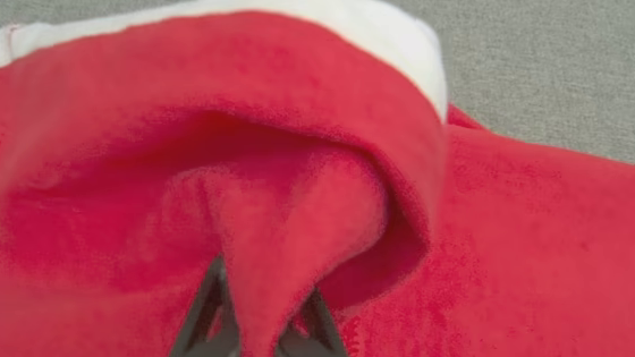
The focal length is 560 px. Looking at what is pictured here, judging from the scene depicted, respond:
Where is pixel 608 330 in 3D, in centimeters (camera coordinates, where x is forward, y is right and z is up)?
(19.6, 9.6, -5.1)

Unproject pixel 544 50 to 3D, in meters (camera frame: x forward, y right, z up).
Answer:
(0.295, 0.109, 0.061)

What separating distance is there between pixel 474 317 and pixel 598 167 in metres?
0.077

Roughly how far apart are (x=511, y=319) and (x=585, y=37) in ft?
0.603

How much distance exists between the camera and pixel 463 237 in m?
0.194

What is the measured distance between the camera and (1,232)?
0.461ft

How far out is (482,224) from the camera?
20.0cm

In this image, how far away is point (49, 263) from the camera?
13.9 centimetres

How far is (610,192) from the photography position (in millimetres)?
217

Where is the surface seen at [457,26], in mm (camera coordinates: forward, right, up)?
(287, 66, 72)

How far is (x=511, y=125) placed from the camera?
262 mm

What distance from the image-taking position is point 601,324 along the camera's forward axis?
196 mm

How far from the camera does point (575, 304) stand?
7.76 inches

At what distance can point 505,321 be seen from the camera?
0.188m
